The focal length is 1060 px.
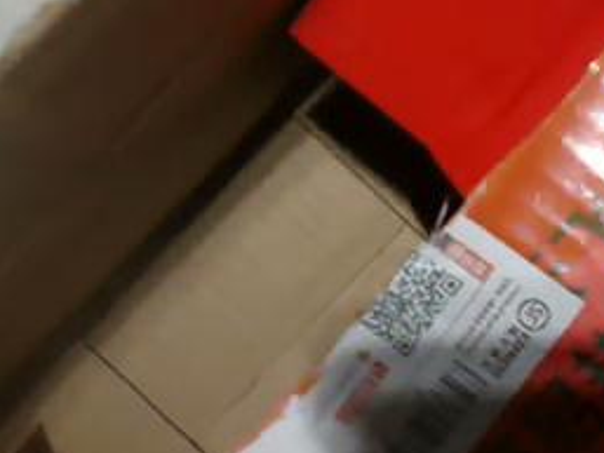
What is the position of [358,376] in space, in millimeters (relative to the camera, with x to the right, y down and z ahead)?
(10, 27, 192)

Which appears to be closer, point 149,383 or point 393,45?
point 393,45

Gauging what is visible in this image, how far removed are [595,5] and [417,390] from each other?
79mm

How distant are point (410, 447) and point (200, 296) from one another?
0.524ft

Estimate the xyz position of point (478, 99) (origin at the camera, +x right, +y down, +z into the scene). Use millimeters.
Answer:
(35, -25, 215)

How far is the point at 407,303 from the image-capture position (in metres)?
0.191

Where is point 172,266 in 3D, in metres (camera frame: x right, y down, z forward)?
(-0.042, 0.013, 0.343)

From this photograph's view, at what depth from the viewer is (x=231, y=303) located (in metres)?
0.343

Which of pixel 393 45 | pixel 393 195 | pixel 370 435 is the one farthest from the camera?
pixel 393 195

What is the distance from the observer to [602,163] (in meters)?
0.191

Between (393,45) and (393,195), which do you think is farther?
(393,195)

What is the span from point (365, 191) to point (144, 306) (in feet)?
0.265

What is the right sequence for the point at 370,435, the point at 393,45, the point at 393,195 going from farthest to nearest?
the point at 393,195 → the point at 393,45 → the point at 370,435

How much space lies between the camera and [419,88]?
220 mm

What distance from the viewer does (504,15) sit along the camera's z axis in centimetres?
21.0

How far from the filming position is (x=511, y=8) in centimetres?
21.0

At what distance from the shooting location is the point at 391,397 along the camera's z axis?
0.631 ft

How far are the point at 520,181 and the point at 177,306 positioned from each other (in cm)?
17.5

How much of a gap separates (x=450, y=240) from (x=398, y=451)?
0.040 metres

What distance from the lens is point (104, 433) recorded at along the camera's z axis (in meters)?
0.342

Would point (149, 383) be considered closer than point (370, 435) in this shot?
No

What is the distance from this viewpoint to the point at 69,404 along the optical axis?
342 millimetres
